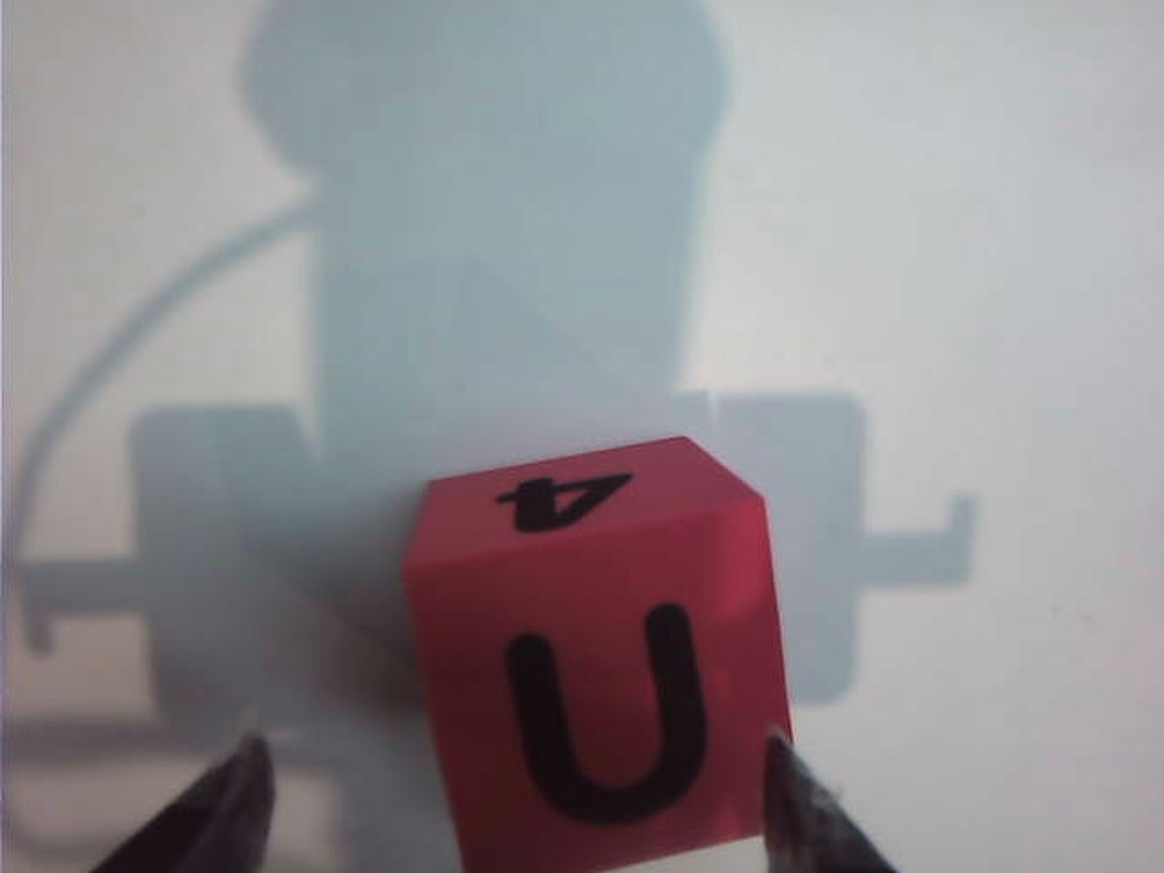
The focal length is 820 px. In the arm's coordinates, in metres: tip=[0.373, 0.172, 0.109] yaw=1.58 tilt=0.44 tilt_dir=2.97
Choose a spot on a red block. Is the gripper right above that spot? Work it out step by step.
Red block: pixel (592, 595)
Where the gripper would land: (518, 684)
Error right in the image ≈ 0.010 m
Error up in the image ≈ 0.013 m
Image right, in the arm's axes = (cos(yaw), sin(yaw)) = (cos(1.58), sin(1.58)) = (-0.009, 1.000)
Image up, in the arm's axes = (-sin(yaw), cos(yaw)) = (-1.000, -0.009)
Move = error right × image right + error up × image up = 0.010 × (-0.009, 1.000) + 0.013 × (-1.000, -0.009) = (-0.013, 0.010) m
Target = tip + move = (0.373, 0.172) + (-0.013, 0.010) = (0.360, 0.182) m
Length of the move = √((-0.013)² + 0.010²) = 0.016 m
Lined up (within 0.02 m)? 0.016 < 0.02, so yes
